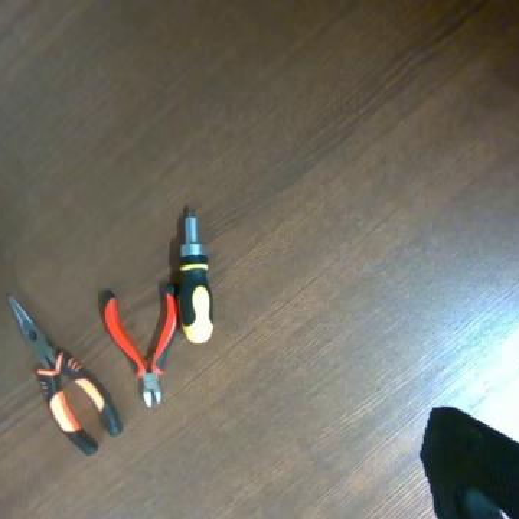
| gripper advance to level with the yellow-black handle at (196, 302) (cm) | 27.7 |
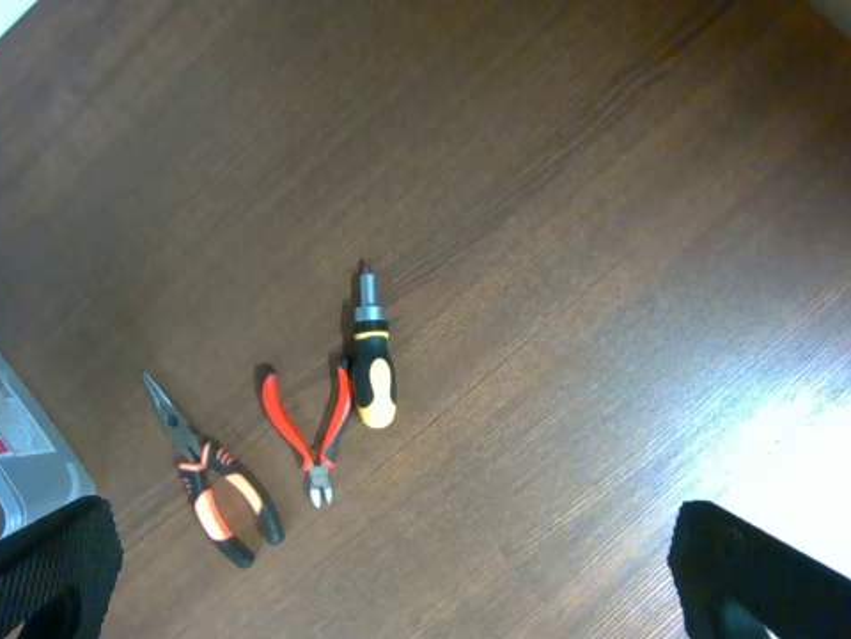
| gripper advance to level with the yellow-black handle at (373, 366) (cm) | 28.1 |
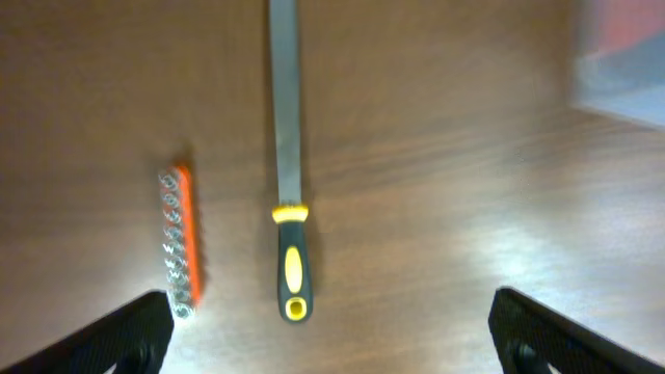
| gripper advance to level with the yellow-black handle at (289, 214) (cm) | 14.0 |
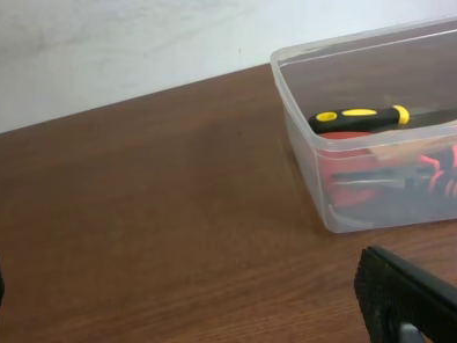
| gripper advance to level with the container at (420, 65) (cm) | 32.2 |
